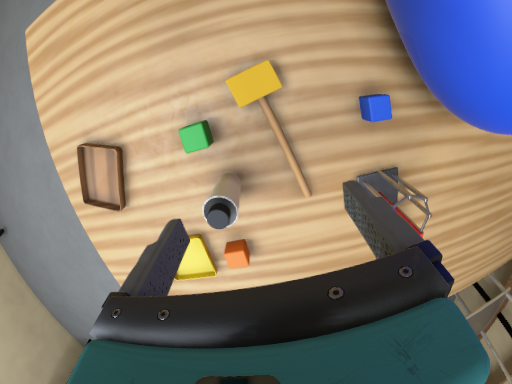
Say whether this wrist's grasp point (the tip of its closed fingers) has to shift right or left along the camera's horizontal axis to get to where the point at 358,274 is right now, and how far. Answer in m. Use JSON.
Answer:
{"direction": "right", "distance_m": 0.025}

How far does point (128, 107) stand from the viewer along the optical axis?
0.43 m

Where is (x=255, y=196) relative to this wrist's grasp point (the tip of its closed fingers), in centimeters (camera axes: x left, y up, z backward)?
(0.5, 0.5, -35.6)

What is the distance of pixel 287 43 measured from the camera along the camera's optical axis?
377 millimetres

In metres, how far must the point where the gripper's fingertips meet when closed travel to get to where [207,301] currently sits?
0.09

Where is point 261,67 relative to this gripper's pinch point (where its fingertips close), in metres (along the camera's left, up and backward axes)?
(-0.006, 0.240, -0.224)

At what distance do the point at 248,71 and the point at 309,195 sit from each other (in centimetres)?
28.0

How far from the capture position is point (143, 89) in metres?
0.41

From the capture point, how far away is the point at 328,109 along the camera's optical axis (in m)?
0.43

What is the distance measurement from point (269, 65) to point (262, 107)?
0.08 meters

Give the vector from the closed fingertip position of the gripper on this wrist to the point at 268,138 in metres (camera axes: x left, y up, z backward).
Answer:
(-0.021, 0.122, -0.304)

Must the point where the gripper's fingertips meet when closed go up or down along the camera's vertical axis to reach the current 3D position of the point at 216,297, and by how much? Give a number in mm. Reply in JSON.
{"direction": "down", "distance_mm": 17}

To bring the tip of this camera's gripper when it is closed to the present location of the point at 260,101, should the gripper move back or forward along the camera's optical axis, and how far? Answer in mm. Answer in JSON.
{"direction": "forward", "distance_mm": 259}

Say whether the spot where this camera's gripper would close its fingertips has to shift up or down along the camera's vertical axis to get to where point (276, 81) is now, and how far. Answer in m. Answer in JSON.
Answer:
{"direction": "up", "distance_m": 0.216}

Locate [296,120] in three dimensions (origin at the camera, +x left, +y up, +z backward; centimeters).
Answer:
(-8.1, 14.2, -43.9)

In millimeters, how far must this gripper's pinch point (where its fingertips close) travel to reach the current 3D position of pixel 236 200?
239

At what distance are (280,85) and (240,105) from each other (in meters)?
0.08

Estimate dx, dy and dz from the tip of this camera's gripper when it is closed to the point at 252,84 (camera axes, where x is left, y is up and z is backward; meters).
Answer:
(0.010, 0.209, -0.235)

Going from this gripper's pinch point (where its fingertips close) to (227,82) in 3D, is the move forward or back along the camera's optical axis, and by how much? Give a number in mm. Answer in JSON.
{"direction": "forward", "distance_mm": 230}

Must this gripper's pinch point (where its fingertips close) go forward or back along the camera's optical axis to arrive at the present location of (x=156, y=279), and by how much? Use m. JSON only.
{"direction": "back", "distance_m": 0.046}
